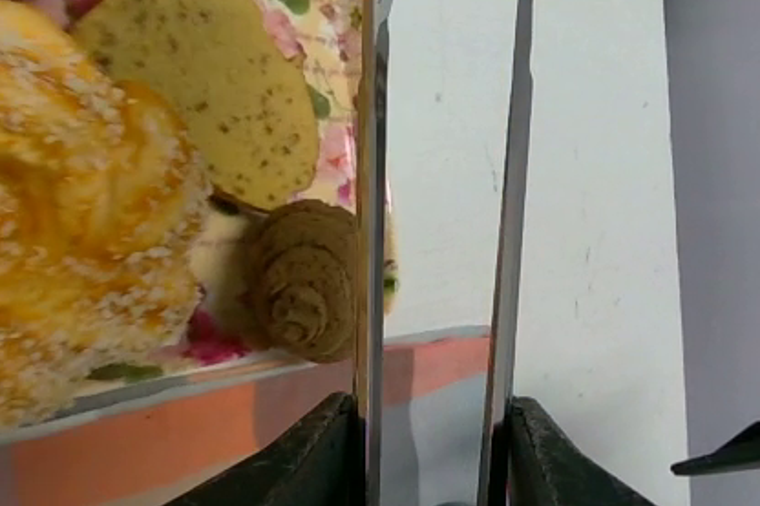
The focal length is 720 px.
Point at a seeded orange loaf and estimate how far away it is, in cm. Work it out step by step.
Pixel: (46, 185)
Edge pixels: (47, 21), (47, 415)
Size in the image = 415 - 21 = 394 px
Real size ~ 10.8 cm
Distance from the camera = focal length * real size / size in the image = 720 * 10.8 / 394 = 19.7 cm
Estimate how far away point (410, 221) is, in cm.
41.3
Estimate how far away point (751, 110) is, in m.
0.680
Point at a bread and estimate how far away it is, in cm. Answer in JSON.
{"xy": [172, 26], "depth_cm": 27.2}
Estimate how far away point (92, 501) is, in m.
0.280
